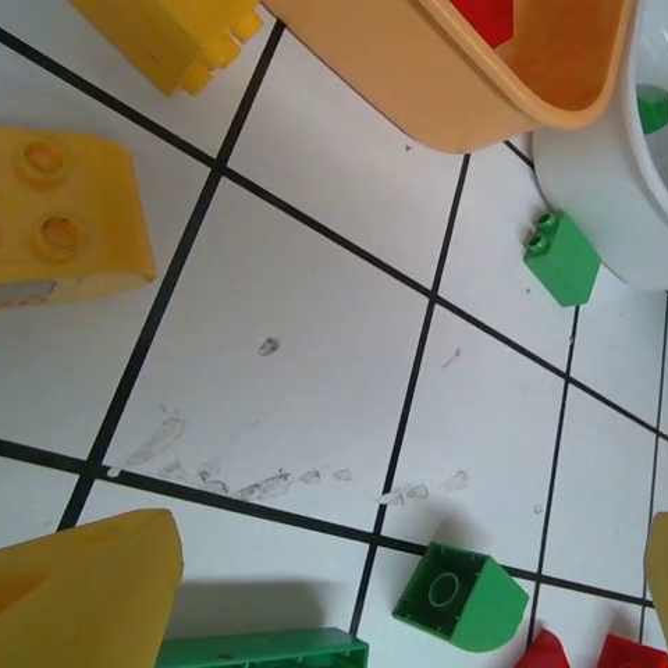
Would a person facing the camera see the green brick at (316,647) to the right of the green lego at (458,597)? Yes
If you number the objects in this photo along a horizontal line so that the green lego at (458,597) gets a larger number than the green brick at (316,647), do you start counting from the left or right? Left
